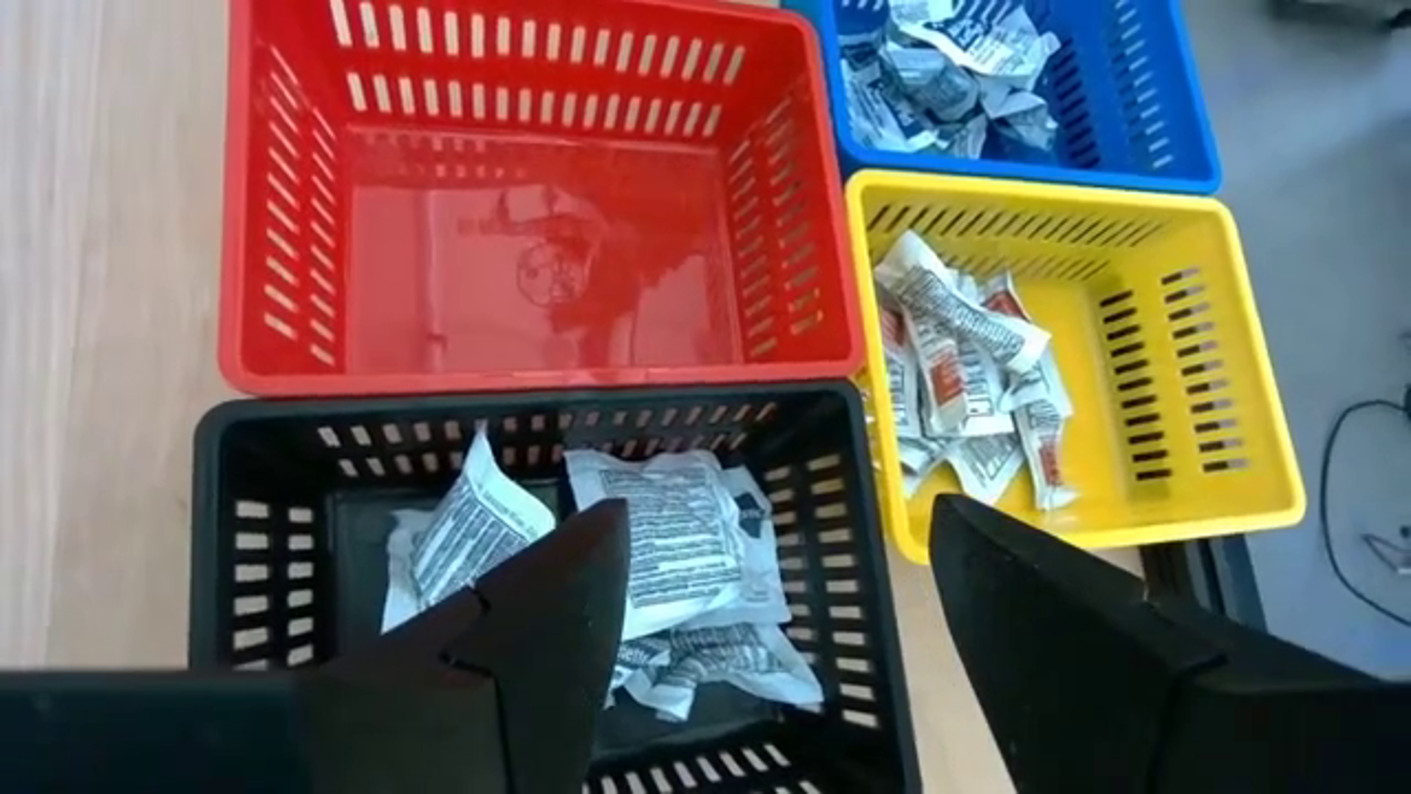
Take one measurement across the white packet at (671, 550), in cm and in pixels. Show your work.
Actual size ~ 4.4 cm
Opposite edges: (642, 463), (694, 616)
Size in pixels = sqrt((694 - 642)**2 + (616 - 463)**2) = 162 px
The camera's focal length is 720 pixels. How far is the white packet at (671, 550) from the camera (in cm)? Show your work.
Depth = focal length * actual size / size in pixels = 720 * 4.4 / 162 = 19.6 cm
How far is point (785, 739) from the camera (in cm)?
20.7
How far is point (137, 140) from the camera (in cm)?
20.4
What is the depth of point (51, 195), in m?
0.194
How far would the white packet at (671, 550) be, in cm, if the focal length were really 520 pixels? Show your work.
Depth = focal length * actual size / size in pixels = 520 * 4.4 / 162 = 14.1 cm
